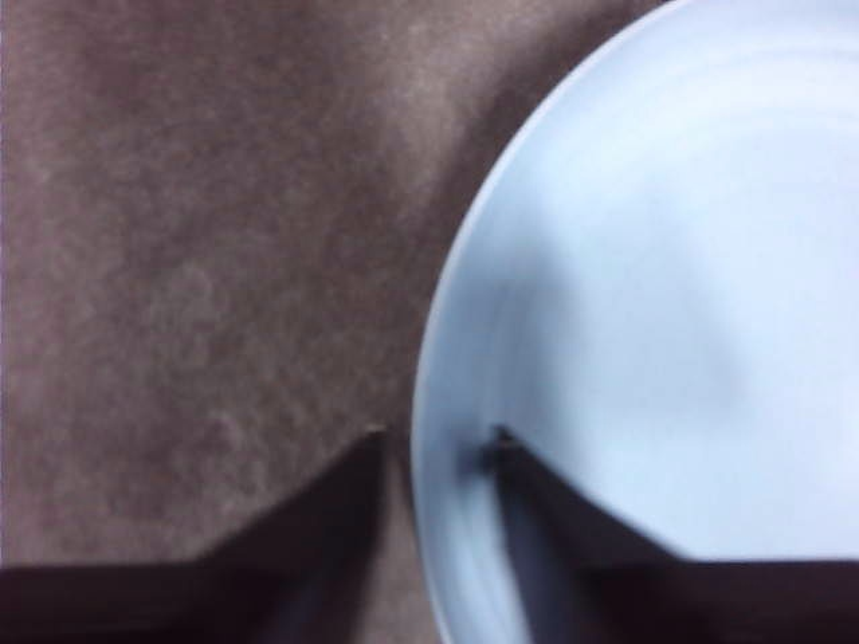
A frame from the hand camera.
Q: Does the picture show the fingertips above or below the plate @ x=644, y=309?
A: The fingertips appear below the plate @ x=644, y=309 in the picture.
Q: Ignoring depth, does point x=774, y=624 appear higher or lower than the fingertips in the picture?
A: In the picture, point x=774, y=624 appears lower than the fingertips.
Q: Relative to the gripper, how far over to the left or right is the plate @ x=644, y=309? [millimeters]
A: Laterally, the plate @ x=644, y=309 lies away from the gripper tips by 50 millimeters right.
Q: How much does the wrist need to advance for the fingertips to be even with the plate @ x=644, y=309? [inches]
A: Along the gripper's pointing direction, the plate @ x=644, y=309 lies ahead of the fingertips by 1.0 inches.
